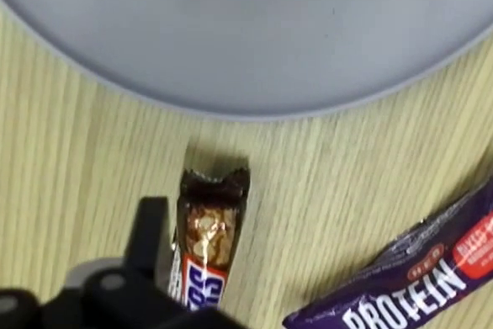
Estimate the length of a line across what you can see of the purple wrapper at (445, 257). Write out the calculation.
Actual size ≈ 3.8 cm
Edges: (424, 220), (466, 294)
Size in pixels = √((466 − 424)² + (294 − 220)²) = 85 px
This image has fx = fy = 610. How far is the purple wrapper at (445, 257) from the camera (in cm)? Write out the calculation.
Depth = focal length × actual size ÷ size in pixels = 610 × 3.8 ÷ 85 = 27.3 cm
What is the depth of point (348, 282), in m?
0.293
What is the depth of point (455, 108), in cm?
26.8
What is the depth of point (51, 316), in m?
0.111
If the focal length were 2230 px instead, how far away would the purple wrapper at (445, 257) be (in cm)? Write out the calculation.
Depth = focal length × actual size ÷ size in pixels = 2230 × 3.8 ÷ 85 = 99.7 cm
